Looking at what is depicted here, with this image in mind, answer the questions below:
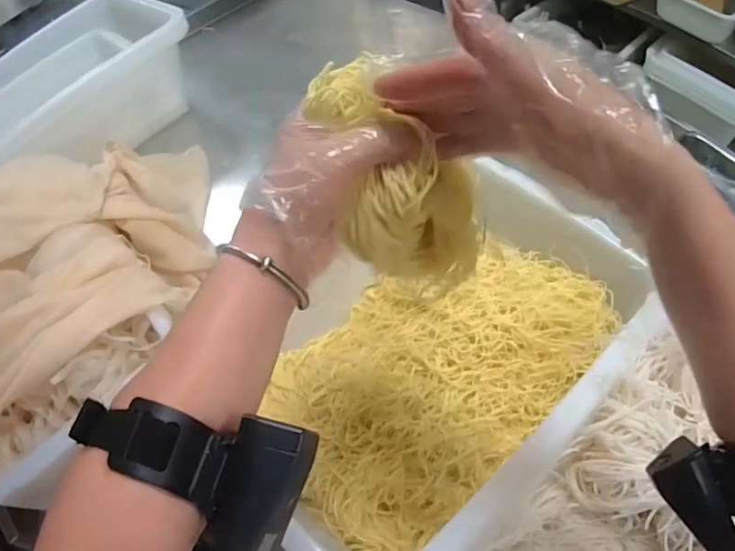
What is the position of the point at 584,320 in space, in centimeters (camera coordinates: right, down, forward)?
(22.6, 4.2, 55.3)

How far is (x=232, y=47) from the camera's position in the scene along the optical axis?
3.739ft

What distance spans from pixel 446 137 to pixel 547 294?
319 millimetres

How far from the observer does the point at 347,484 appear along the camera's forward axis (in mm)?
498

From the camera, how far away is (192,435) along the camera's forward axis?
235 millimetres

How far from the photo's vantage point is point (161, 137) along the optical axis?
39.08 inches

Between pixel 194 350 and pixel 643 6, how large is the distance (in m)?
1.937

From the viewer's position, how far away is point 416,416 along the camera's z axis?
52.3 centimetres

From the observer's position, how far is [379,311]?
0.638 m

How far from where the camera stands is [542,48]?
0.208 meters

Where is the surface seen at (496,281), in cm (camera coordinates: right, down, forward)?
(14.0, 0.4, 60.0)

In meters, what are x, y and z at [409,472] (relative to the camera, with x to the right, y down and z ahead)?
(0.041, 0.184, 0.502)

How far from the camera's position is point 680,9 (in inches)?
54.55

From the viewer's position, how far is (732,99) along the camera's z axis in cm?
147.1
